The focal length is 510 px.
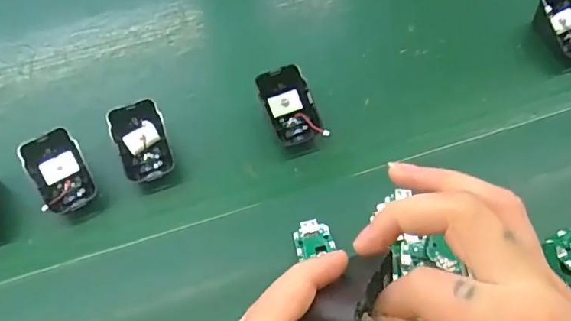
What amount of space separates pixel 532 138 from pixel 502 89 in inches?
2.62

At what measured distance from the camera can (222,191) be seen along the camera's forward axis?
17.64 inches

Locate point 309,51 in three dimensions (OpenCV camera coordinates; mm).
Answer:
(24, -110, 520)

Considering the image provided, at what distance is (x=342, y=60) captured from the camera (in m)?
0.51

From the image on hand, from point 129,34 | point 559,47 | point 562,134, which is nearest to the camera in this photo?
point 562,134

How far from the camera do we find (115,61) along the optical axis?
521 millimetres

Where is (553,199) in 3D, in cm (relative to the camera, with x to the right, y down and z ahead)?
(22.1, 3.2, 42.5)

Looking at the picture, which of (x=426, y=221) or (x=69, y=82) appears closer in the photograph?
(x=426, y=221)

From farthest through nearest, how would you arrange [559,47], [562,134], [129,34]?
1. [129,34]
2. [559,47]
3. [562,134]

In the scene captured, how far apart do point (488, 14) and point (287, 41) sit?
21.1cm

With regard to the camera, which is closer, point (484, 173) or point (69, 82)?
point (484, 173)

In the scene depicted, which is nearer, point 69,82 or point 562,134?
point 562,134

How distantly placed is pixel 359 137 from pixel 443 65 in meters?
0.12

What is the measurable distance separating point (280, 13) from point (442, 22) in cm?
16.9

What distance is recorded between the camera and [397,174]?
238 mm

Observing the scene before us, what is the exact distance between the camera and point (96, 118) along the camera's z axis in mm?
480

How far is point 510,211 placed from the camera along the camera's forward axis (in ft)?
0.71

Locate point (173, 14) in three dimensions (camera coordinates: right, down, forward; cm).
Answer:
(-11.9, -15.5, 54.7)

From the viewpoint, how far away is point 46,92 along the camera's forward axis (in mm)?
503

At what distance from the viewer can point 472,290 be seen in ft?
0.63

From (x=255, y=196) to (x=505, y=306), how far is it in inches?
10.99

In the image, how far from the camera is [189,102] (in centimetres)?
49.4

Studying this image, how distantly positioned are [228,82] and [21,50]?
0.736ft
